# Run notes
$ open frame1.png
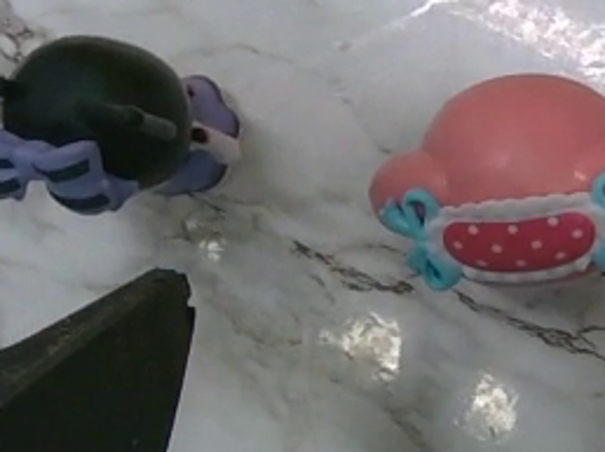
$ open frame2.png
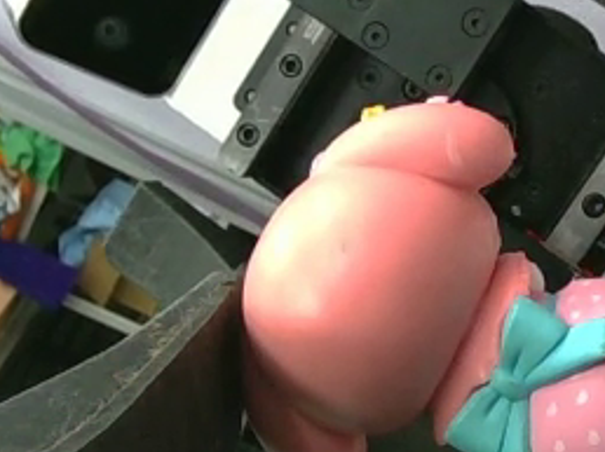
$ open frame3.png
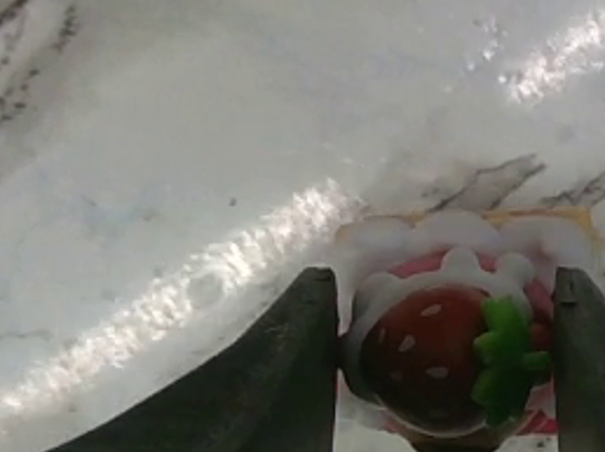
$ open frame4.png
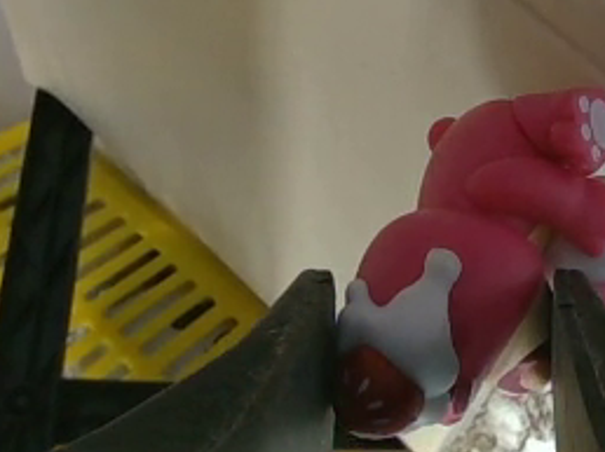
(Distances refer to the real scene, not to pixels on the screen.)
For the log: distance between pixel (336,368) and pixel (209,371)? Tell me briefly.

Estimated: 2.9 cm.

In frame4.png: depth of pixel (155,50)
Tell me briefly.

The depth is 30.4 cm.

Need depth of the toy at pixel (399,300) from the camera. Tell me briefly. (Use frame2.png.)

I'd estimate 12.1 cm.

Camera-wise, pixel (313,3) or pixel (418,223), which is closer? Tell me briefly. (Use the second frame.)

The nearer one is pixel (418,223).

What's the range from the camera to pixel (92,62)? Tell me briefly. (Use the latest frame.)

About 35.6 cm from the camera.

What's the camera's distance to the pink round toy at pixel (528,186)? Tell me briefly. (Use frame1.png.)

Depth: 14.7 cm.

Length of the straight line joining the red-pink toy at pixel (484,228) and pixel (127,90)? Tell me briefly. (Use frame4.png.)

Roughly 23.4 cm.

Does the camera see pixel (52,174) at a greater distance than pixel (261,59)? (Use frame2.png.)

yes

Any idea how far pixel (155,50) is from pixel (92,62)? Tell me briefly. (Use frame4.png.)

That's roughly 6.0 cm.

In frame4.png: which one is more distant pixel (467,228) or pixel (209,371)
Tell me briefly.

I'd go with pixel (467,228).

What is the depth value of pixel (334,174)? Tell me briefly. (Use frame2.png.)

I'd estimate 13.2 cm.

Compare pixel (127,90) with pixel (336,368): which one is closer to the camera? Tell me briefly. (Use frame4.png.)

Pixel (336,368) is the nearer one.

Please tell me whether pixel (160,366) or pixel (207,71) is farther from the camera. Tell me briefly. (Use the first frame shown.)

pixel (207,71)

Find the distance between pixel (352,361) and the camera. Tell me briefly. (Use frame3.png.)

That's 15.0 cm.

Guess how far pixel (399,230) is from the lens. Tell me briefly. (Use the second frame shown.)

Pixel (399,230) sits about 12.3 cm away.

